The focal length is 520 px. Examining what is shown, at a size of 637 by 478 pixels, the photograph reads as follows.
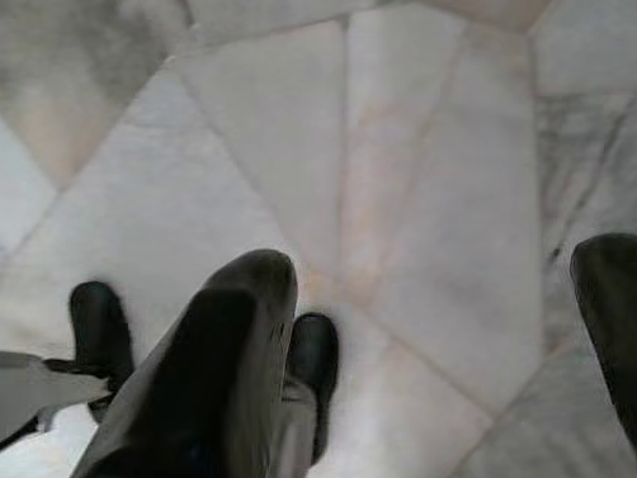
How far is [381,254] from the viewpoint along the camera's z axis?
662 mm

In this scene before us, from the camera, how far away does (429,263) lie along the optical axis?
0.655 metres

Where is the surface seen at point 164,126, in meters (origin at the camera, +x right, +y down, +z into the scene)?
(-0.203, -0.150, 0.694)

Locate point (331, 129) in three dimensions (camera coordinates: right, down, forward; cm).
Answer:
(1.8, -14.1, 66.5)

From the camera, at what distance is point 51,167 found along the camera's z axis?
71.9 cm

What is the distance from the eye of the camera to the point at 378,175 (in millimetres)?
659

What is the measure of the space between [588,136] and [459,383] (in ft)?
1.171

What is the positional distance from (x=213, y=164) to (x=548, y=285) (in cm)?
46.3

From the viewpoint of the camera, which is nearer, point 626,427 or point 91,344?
point 626,427

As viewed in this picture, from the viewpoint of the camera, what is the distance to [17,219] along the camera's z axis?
0.729m

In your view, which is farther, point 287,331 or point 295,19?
point 295,19

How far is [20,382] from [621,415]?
1.587 feet

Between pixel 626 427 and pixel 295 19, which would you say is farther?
pixel 295 19

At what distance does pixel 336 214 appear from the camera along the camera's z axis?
0.668 m

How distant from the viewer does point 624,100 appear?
621 millimetres

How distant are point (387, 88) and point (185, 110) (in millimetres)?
267

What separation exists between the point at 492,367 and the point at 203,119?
1.631ft

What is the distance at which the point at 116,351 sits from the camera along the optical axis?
68.1 centimetres

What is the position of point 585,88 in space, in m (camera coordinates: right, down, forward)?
(0.338, -0.191, 0.626)

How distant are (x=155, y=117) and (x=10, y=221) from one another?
250 mm

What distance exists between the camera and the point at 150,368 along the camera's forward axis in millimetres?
62
